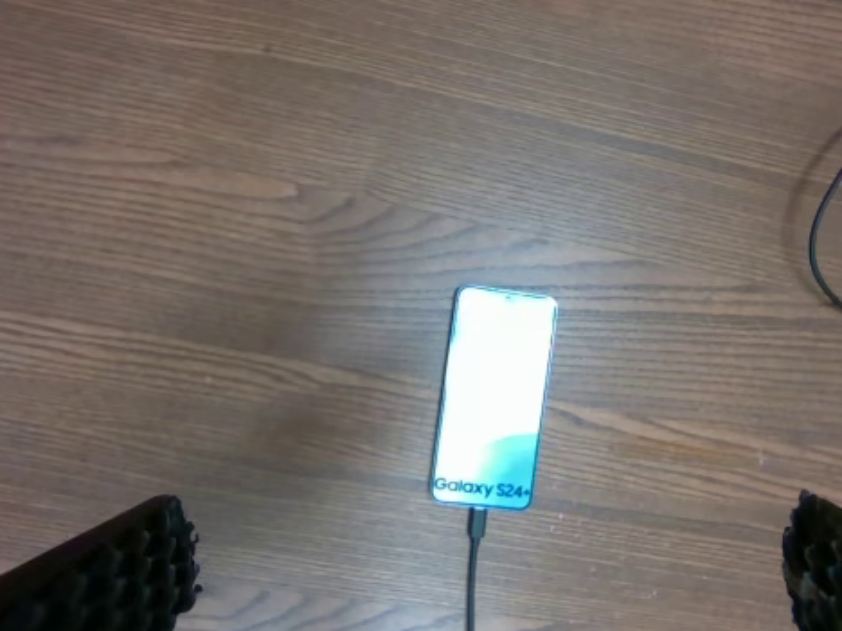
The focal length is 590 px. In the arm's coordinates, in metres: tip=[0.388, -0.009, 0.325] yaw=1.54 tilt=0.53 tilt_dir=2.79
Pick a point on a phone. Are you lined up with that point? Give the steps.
Phone: pixel (497, 374)
Spot straight below the gripper: (387, 391)
Offset right in the picture ≈ 0.079 m
Offset up in the picture ≈ 0.012 m
Picture right, in the arm's axes = (cos(yaw), sin(yaw)) = (cos(1.54), sin(1.54)) = (0.031, 1.000)
Picture up, in the arm's axes = (-sin(yaw), cos(yaw)) = (-1.000, 0.031)
Move = offset right × picture right + offset up × picture up = 0.079 × (0.031, 1.000) + 0.012 × (-1.000, 0.031) = (-0.010, 0.079) m
Goal = tip + move = (0.388, -0.009) + (-0.010, 0.079) = (0.378, 0.070) m
Distance to move = √((-0.010)² + 0.079²) = 0.080 m
Lined up (within 0.02 m)? 0.080 ≥ 0.02, so no
